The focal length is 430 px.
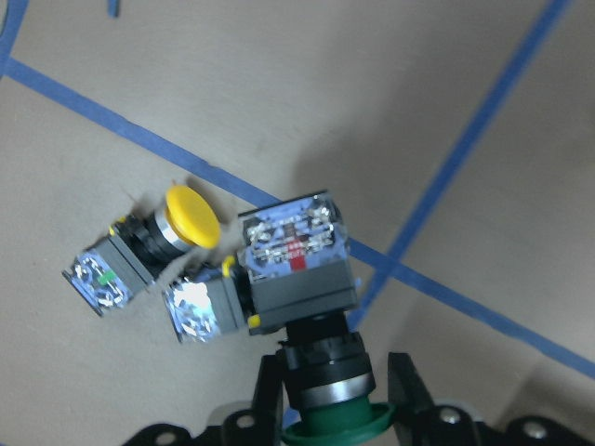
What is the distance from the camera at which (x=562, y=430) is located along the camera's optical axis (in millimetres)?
103

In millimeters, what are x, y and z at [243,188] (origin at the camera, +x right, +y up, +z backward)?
(-35, 20, -254)

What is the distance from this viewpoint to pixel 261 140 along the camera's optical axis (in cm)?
24.8

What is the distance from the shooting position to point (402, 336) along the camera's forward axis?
0.926 ft

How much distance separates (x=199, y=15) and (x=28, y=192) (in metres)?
0.145

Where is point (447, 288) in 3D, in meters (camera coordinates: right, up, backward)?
(0.093, -0.042, -0.274)

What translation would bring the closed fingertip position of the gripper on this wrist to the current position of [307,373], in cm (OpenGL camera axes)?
(-1.0, 1.2, 2.7)

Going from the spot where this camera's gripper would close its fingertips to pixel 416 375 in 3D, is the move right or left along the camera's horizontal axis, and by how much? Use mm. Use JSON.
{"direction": "right", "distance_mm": 25}

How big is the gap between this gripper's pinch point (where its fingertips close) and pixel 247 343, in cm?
13.3

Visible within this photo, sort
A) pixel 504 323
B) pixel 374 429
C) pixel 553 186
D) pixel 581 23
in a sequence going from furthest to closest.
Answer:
pixel 504 323
pixel 553 186
pixel 581 23
pixel 374 429

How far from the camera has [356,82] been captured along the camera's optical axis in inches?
9.49

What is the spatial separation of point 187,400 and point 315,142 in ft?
0.638

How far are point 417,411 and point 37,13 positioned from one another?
0.869 feet

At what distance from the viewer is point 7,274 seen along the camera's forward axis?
10.59 inches

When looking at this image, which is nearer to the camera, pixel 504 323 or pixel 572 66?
pixel 572 66

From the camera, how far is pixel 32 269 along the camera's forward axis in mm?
268

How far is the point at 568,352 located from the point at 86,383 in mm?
324

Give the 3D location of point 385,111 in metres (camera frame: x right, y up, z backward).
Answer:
(0.048, 0.063, -0.245)

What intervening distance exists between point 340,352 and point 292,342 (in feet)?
0.060

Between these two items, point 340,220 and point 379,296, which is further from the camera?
point 379,296

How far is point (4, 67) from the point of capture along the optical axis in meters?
0.237

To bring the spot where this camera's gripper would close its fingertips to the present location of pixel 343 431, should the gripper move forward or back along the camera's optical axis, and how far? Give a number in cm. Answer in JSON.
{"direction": "back", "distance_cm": 3.5}

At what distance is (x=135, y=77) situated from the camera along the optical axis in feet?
0.784

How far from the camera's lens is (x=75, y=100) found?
0.242m

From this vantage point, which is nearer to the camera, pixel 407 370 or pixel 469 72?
pixel 407 370

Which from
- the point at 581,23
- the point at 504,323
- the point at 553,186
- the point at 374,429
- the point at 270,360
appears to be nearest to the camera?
the point at 374,429

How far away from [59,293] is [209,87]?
161 mm
